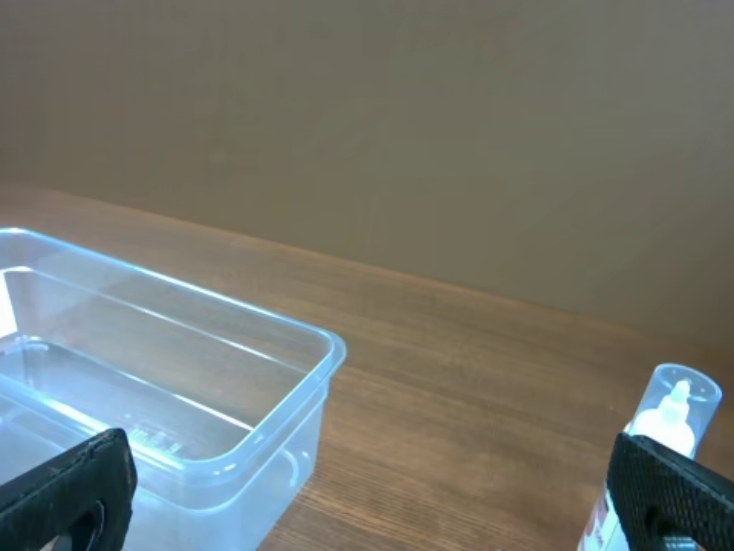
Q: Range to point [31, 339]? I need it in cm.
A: Approximately 42.8 cm
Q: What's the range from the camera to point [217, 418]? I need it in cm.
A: Approximately 37.3 cm
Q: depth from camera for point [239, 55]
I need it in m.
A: Approximately 0.621 m
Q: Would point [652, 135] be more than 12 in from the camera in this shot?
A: Yes
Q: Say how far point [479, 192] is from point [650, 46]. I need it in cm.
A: Approximately 22.1 cm
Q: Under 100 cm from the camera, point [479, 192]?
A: Yes
